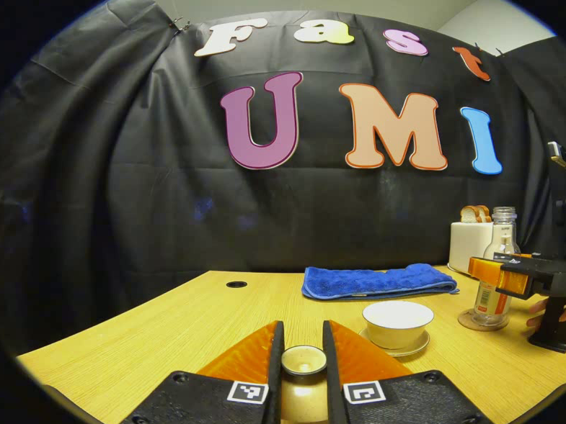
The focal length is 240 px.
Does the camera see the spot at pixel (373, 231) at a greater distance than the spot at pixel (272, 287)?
Yes.

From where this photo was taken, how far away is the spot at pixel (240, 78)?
25.7 inches.

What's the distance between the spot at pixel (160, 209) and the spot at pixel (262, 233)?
13.4 inches.

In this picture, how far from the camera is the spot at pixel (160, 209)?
25.9 inches.

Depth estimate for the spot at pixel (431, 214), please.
23.4 inches.

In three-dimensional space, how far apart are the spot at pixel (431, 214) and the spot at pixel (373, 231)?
7.8 inches.

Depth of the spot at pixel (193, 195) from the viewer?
26.8 inches.

